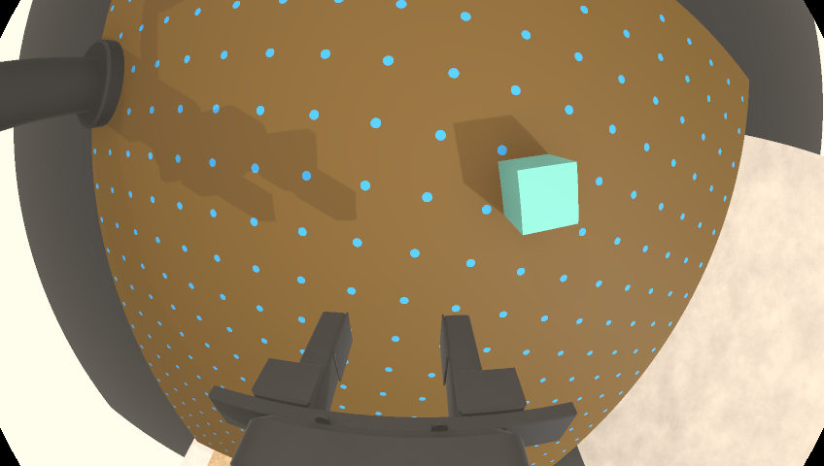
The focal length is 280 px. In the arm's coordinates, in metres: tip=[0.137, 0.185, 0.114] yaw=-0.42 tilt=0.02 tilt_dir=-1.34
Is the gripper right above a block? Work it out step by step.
Block: pixel (539, 192)
Spot straight below the gripper: (401, 261)
Error right in the picture ≈ 0.075 m
Error up in the picture ≈ 0.058 m
Picture right, in the arm's axes = (cos(yaw), sin(yaw)) = (cos(-0.42), sin(-0.42)) = (0.913, -0.408)
Picture up, in the arm's axes = (-sin(yaw), cos(yaw)) = (0.408, 0.913)
Move = error right × picture right + error up × picture up = 0.075 × (0.913, -0.408) + 0.058 × (0.408, 0.913) = (0.092, 0.022) m
Target = tip + move = (0.137, 0.185) + (0.092, 0.022) = (0.229, 0.207) m
Distance to move = √(0.092² + 0.022²) = 0.095 m
Lined up (within 0.02 m)? 0.095 ≥ 0.02, so no
